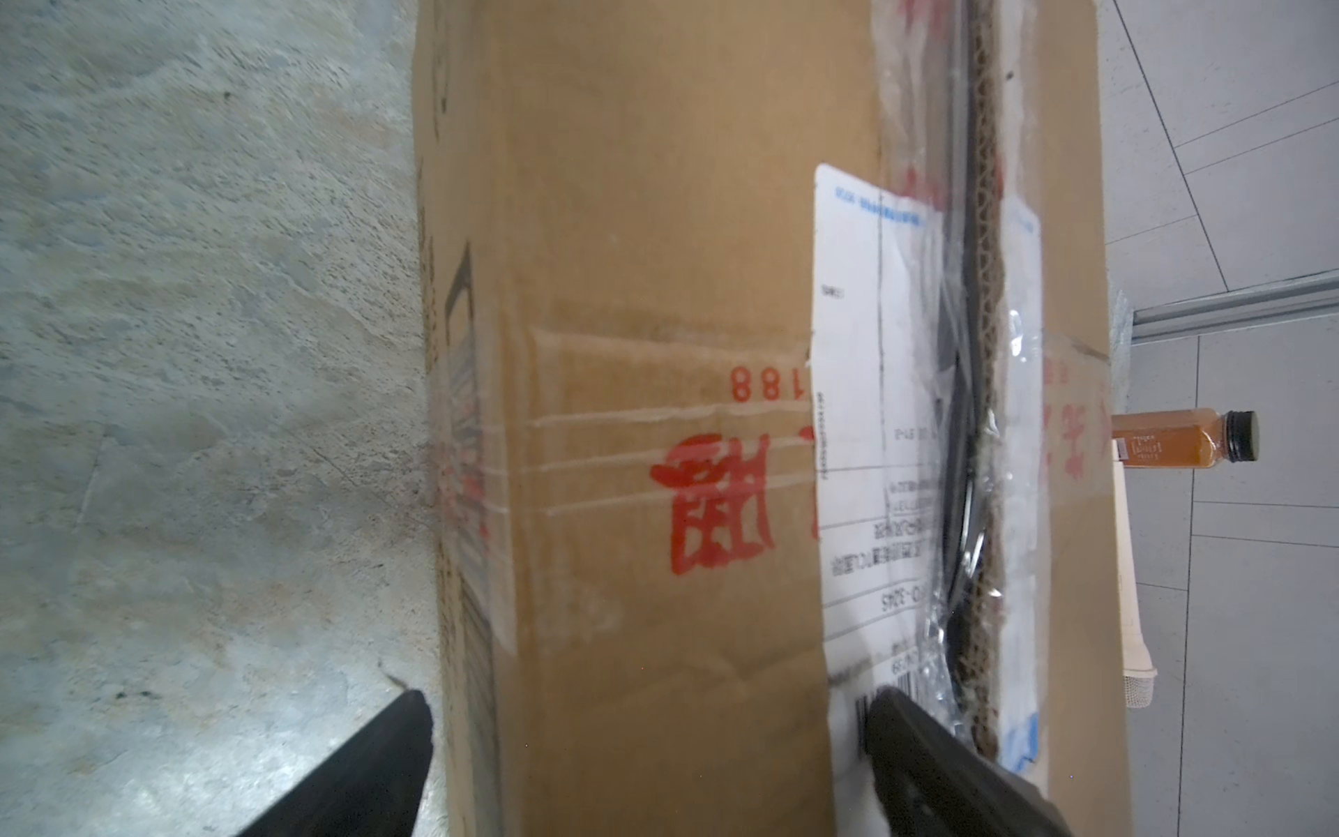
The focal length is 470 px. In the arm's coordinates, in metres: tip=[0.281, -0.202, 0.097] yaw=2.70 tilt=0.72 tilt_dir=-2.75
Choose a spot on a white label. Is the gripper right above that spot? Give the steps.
White label: at (869, 405)
Where the gripper would land: (642, 717)
Error right in the picture ~ 0.034 m
Error up in the picture ~ 0.058 m
Picture right, in the arm's axes = (cos(yaw), sin(yaw)) = (cos(2.70), sin(2.70)) = (-0.904, 0.427)
Picture up, in the arm's axes = (-sin(yaw), cos(yaw)) = (-0.427, -0.904)
Move = error right * picture right + error up * picture up = 0.034 * (-0.904, 0.427) + 0.058 * (-0.427, -0.904) = (-0.056, -0.038) m
Target = tip + move = (0.281, -0.202) + (-0.056, -0.038) = (0.225, -0.240) m
Length of the move = sqrt((-0.056)**2 + (-0.038)**2) = 0.068 m
Lined up (within 0.02 m)? 0.068 >= 0.02, so no
